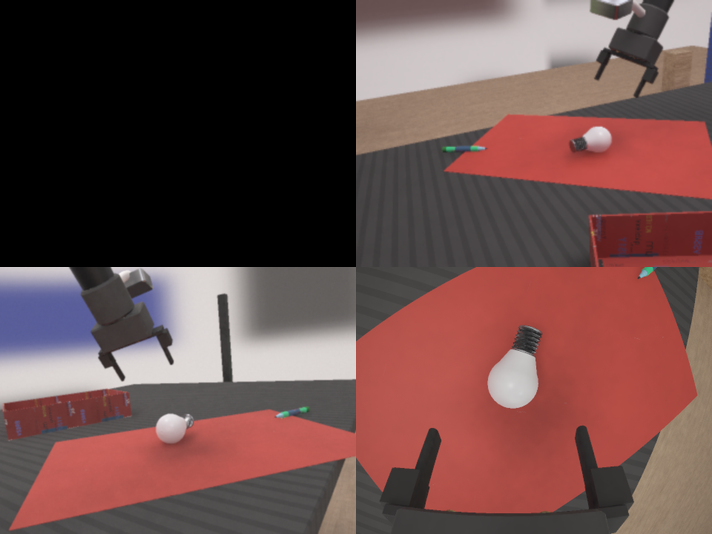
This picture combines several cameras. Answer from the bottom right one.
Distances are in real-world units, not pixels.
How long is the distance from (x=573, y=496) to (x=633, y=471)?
10.1 cm

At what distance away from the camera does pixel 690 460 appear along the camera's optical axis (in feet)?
5.450

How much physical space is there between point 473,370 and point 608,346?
0.542ft

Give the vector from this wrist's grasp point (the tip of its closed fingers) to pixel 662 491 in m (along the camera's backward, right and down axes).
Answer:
(-1.481, 1.046, 0.706)

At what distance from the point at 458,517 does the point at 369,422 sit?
216 millimetres

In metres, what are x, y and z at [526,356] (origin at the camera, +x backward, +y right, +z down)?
(-0.218, -0.006, -0.040)

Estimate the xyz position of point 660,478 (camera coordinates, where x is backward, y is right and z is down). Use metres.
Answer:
(-1.576, 0.967, 0.593)

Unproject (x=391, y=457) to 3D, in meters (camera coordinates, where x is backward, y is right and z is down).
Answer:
(-0.232, -0.162, 0.066)

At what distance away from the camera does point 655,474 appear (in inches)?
60.98

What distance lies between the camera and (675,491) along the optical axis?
166.9cm

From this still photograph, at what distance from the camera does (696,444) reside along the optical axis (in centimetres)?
165.2

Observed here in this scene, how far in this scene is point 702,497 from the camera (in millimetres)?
1841

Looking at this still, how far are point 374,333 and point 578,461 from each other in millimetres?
285

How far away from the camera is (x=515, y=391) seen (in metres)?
0.210

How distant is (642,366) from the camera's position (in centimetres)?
30.2

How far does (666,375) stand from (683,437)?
1.621 meters

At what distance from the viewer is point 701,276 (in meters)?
1.415

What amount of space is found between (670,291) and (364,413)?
1.469 ft

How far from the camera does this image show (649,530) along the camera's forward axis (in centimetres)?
166.7
